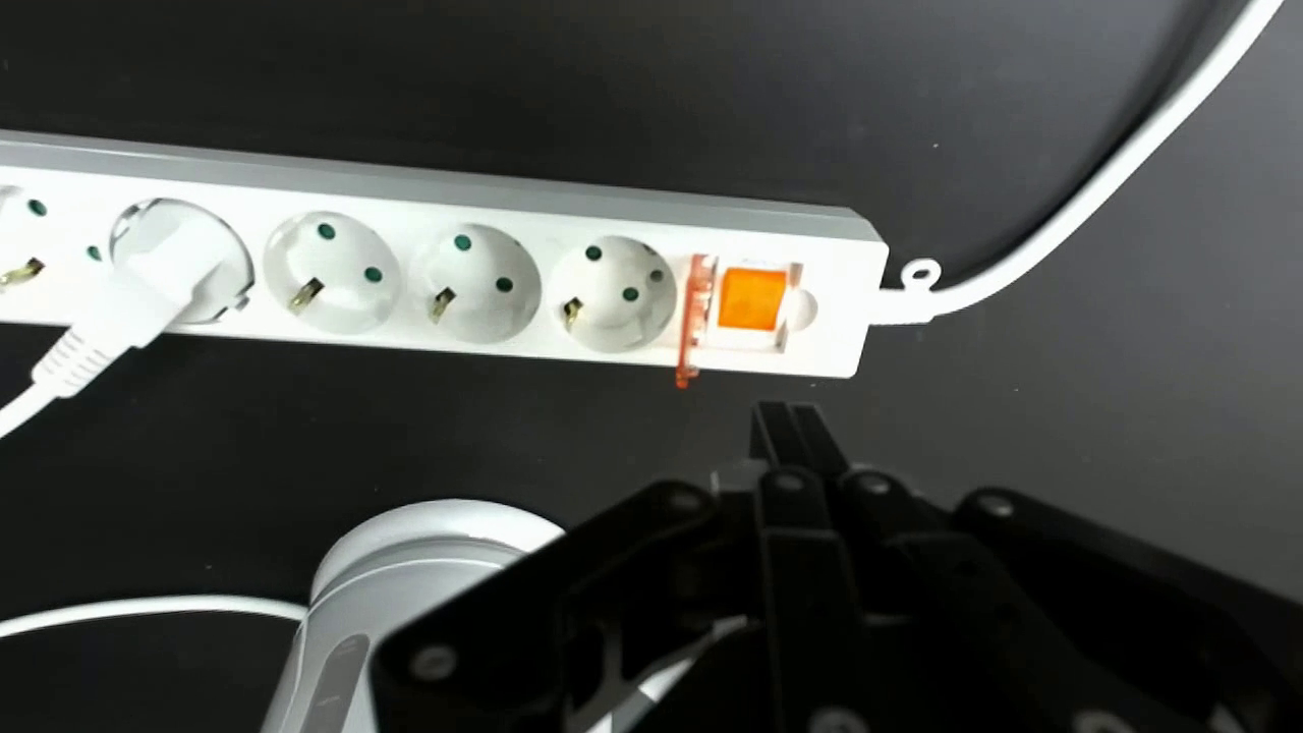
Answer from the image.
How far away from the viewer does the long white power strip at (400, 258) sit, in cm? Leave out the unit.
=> 22.6
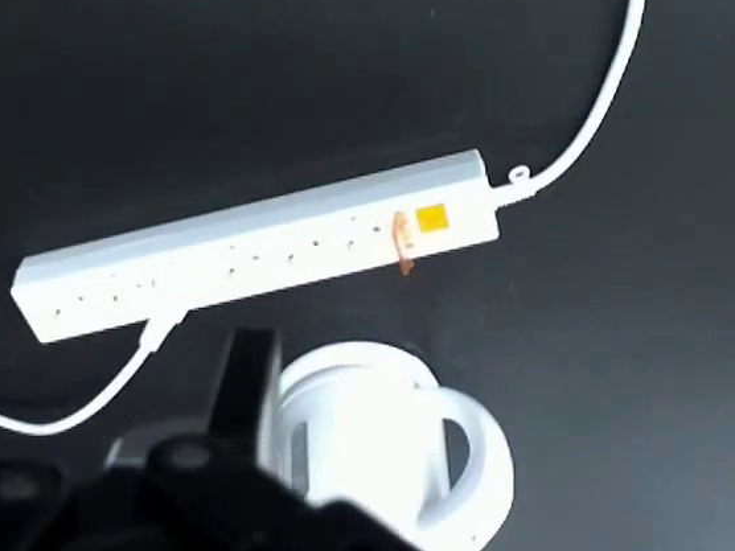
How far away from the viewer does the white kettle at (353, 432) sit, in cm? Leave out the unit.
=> 66.3
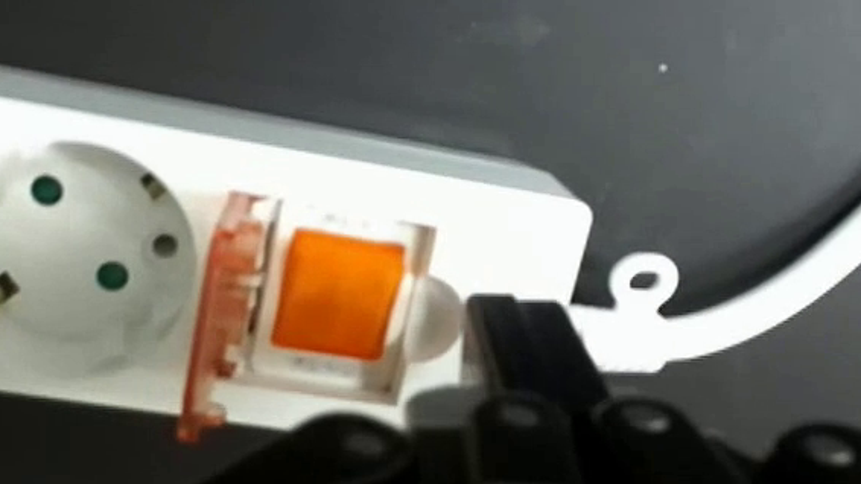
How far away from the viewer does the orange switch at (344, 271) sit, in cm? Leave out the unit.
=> 18.6
